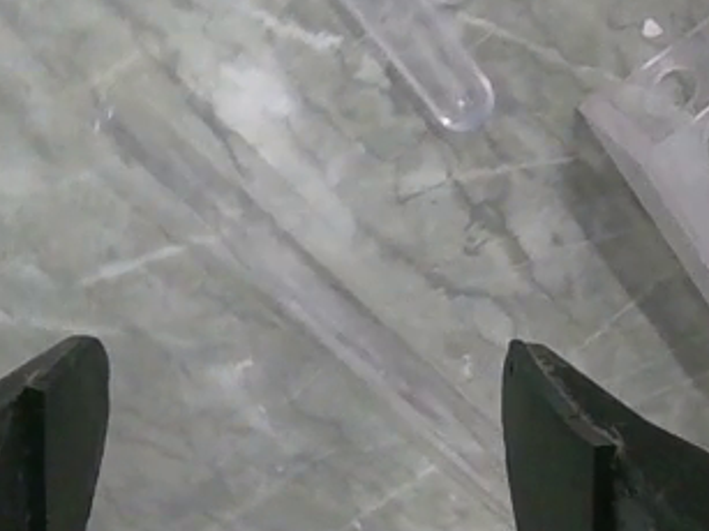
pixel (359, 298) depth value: 23cm
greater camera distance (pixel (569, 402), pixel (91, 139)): pixel (91, 139)
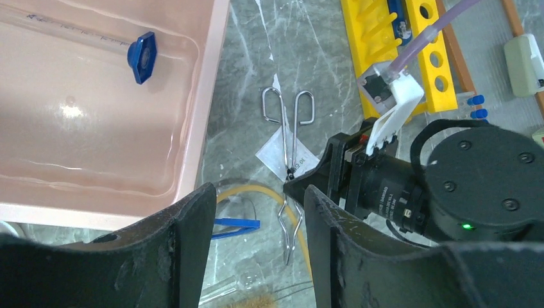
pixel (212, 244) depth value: 34cm
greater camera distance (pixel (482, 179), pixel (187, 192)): pixel (187, 192)
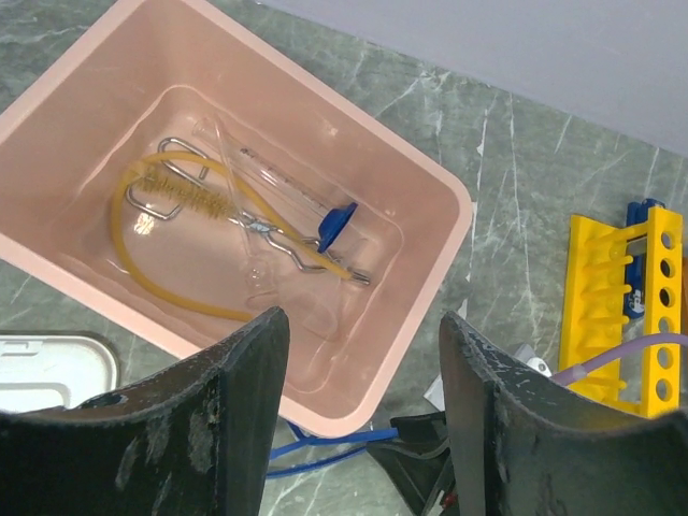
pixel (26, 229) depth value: 34cm
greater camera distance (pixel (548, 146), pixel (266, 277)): pixel (548, 146)
